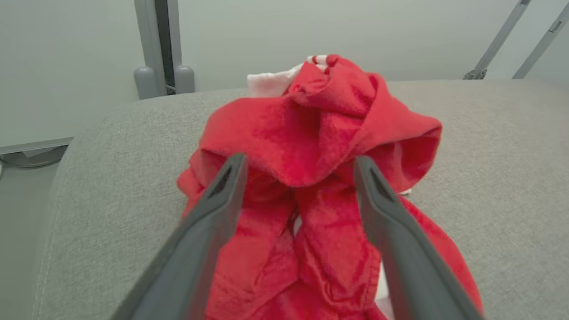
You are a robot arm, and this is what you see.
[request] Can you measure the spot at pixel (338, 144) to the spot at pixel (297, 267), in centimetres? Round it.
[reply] Just about 9 centimetres.
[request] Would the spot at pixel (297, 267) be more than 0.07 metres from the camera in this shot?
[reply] Yep.
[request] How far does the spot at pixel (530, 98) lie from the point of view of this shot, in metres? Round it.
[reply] Around 0.50 metres.
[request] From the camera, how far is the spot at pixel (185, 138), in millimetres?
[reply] 279 millimetres.
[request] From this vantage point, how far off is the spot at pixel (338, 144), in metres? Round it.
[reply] It's about 0.12 metres away.
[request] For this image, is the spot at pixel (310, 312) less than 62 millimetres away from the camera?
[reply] Nope.
